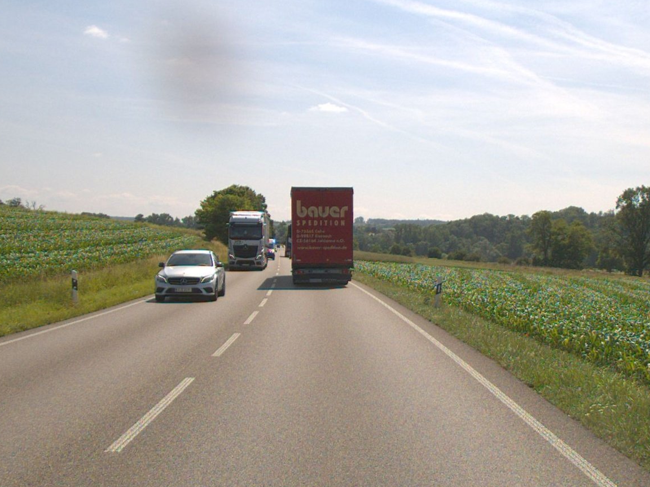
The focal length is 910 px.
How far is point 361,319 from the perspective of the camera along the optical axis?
20.2 meters

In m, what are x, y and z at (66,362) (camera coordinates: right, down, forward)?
(-3.51, 1.54, 12.55)

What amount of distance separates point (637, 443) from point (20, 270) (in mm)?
26140

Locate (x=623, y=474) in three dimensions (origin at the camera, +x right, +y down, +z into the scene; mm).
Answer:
(2083, 1541, 6269)

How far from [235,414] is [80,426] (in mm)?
1437

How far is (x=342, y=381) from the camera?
10.7m

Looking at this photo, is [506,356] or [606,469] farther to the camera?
[506,356]

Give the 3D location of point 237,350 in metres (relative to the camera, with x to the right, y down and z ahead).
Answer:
(-1.33, 1.56, 13.94)

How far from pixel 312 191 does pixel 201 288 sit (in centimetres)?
1015

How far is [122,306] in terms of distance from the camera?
24839 millimetres

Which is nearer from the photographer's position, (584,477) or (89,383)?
(584,477)

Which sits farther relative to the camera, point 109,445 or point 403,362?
point 403,362

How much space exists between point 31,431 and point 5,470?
4.78 ft

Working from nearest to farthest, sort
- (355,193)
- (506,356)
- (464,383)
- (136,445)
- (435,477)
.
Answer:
(435,477) < (136,445) < (464,383) < (506,356) < (355,193)

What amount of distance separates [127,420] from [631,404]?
468cm

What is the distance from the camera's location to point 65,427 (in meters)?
7.96

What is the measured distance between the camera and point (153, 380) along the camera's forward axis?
1075cm

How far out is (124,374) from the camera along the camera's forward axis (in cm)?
1135

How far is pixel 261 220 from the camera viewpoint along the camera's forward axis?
6501 centimetres

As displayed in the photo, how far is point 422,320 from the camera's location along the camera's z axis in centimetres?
1995

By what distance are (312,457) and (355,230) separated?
29773mm

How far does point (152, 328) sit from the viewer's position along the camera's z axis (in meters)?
18.1

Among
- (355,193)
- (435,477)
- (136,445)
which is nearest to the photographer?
(435,477)
